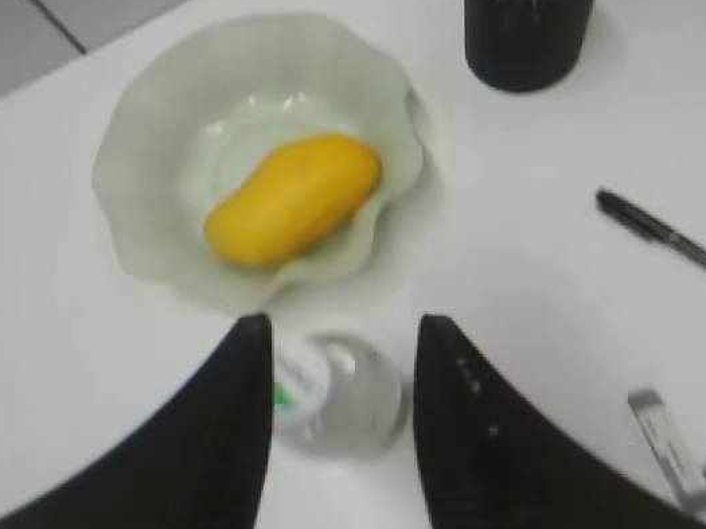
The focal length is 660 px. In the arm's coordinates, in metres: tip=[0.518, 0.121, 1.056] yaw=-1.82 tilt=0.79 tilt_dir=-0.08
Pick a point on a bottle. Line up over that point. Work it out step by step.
Bottle: at (340, 391)
Where the gripper would land: (412, 438)
Offset right in the image ≈ -0.019 m
Offset up in the image ≈ 0.010 m
Image right, in the arm's axes = (cos(yaw), sin(yaw)) = (cos(-1.82), sin(-1.82)) = (-0.247, -0.969)
Image up, in the arm's axes = (-sin(yaw), cos(yaw)) = (0.969, -0.247)
Move = offset right × image right + offset up × image up = -0.019 × (-0.247, -0.969) + 0.010 × (0.969, -0.247) = (0.014, 0.016) m
New position = tip + move = (0.518, 0.121) + (0.014, 0.016) = (0.532, 0.137) m
Distance to move = √(0.014² + 0.016²) = 0.021 m
Lined up before the move (within 0.02 m)? 0.021 ≥ 0.02, so no
